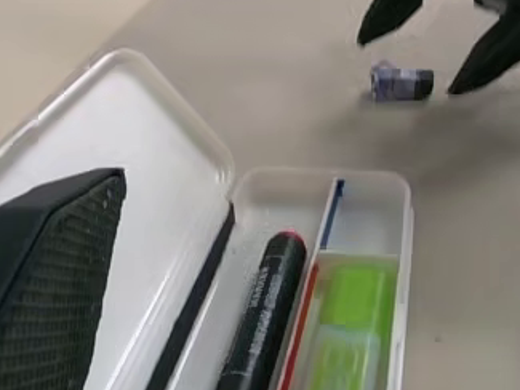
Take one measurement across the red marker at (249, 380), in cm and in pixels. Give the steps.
Actual size ≈ 1.8 cm
Edges: (223, 372), (268, 387)
Size in pixels = √((268 - 223)² + (387 - 372)²) = 47 px
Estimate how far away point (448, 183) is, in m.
0.330
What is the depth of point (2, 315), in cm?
6.1
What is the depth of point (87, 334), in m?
0.085
